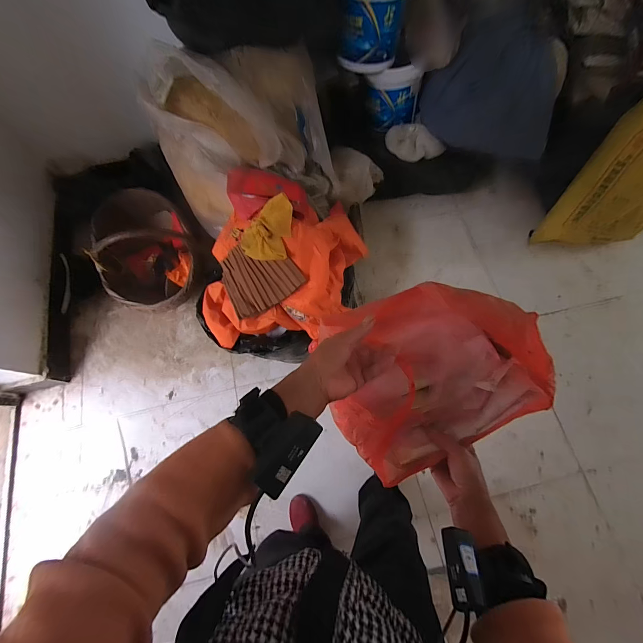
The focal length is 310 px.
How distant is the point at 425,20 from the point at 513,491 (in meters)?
1.59

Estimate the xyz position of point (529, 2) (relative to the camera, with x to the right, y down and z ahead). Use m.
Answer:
(0.745, -1.139, 1.093)

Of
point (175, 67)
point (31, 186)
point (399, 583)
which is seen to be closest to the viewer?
point (399, 583)

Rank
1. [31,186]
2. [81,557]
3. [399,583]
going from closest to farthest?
[81,557], [399,583], [31,186]

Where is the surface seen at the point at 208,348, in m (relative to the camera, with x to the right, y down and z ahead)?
(-0.446, 0.105, 1.210)

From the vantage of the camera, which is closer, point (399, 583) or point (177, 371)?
point (399, 583)

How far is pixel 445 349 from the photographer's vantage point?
463 mm

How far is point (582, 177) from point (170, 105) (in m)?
1.48

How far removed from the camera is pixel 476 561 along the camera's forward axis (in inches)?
13.00

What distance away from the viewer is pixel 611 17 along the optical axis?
0.94 meters

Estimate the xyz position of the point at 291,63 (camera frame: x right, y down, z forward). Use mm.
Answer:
(-86, -739, 876)

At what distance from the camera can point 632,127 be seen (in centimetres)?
101.0

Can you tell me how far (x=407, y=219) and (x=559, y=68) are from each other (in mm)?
658

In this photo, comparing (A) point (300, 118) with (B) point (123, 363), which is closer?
(A) point (300, 118)

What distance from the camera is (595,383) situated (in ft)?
3.73

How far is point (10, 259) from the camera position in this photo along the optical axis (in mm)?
1067

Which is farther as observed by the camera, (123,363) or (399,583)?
(123,363)

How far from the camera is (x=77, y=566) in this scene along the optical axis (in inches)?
7.45

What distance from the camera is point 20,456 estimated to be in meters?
1.01

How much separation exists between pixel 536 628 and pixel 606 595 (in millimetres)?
1135

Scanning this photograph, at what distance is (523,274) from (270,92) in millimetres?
1180

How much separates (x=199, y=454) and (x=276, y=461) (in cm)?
6.7

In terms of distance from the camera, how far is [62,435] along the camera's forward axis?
1062 mm
